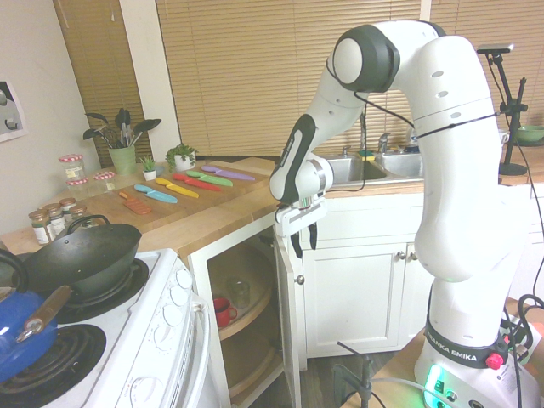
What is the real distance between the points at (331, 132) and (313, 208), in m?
0.358
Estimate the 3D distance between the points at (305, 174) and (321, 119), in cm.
17.5
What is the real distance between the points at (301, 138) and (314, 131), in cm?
3.9
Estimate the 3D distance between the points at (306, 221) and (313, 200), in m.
0.074
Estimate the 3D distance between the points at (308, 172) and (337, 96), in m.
0.236
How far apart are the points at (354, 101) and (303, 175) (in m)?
0.238
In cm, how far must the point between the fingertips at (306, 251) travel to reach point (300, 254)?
3.9
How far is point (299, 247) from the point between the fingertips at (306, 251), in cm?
5.0
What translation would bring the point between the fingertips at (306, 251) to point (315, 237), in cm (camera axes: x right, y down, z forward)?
3.1, -4.4, 0.1
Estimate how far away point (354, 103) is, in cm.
68.9
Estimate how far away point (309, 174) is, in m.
0.869
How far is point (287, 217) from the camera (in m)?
0.988
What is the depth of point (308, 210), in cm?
104.3
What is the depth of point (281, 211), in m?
0.988
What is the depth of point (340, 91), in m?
0.673
